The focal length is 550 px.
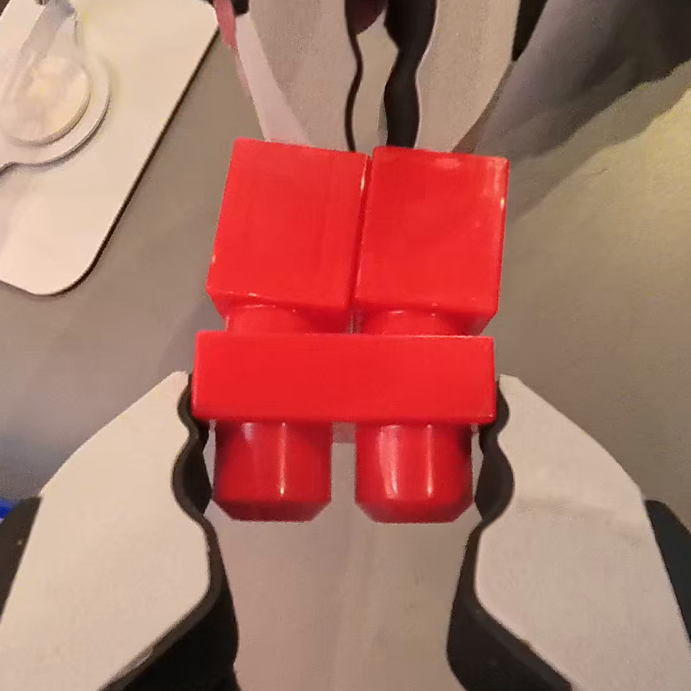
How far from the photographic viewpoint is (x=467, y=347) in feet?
0.375

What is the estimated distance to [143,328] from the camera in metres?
0.306

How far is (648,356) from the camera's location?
0.243m

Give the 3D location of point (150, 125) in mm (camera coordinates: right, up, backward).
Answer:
(-117, 127, -351)

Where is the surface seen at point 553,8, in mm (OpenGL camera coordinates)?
(111, 175, -320)

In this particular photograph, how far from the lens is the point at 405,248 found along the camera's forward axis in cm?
12.4

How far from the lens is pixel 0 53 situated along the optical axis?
1.317 ft

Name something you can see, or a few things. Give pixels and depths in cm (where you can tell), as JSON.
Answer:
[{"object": "clear stand", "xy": [48, 137]}, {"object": "flat red two-stud block", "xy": [343, 376], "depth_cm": 11.2}, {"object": "grey table", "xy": [681, 333], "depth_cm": 24.4}]

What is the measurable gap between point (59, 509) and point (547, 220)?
0.256 m

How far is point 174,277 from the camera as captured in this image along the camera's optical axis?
1.027ft

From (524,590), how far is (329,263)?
3.07 inches

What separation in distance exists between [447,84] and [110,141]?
0.280 meters

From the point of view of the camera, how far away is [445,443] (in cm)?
11.3

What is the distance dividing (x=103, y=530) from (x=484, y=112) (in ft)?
0.407

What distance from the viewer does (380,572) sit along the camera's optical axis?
0.233 meters
